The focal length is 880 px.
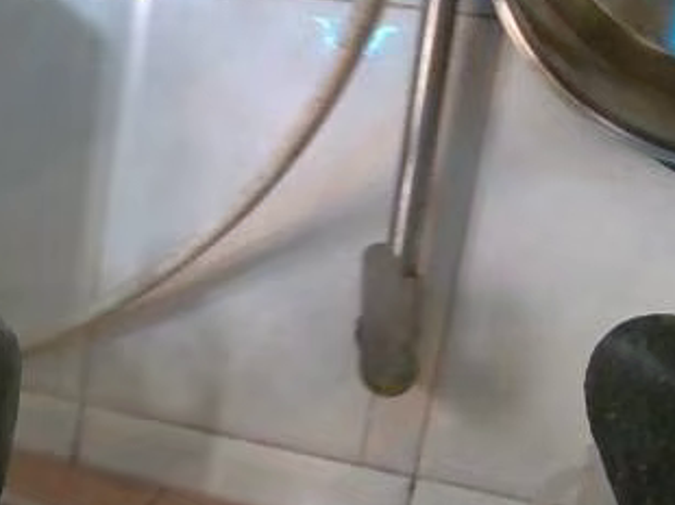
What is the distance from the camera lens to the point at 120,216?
0.475m

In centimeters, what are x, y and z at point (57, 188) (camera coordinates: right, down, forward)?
(-15.6, -3.6, 47.7)

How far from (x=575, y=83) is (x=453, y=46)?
62 millimetres

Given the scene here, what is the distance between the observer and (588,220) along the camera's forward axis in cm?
45.1

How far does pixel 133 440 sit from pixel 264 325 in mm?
104

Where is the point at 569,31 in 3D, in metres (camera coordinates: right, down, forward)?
(0.100, -0.097, 0.407)

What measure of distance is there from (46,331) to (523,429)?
0.265 metres

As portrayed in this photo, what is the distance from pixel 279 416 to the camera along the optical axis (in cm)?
47.9

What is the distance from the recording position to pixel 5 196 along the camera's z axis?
0.480 m

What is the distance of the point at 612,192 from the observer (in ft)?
1.470

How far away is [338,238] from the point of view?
1.520 ft

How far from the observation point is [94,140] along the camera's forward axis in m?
0.472

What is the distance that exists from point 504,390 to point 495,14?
18.8 cm

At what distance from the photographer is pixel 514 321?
459 mm

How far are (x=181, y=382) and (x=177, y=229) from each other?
3.36 inches

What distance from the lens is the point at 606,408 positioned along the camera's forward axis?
10.4 cm

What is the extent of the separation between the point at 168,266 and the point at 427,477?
0.180 meters

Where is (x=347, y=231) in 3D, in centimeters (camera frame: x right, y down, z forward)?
(0.4, -1.1, 46.2)
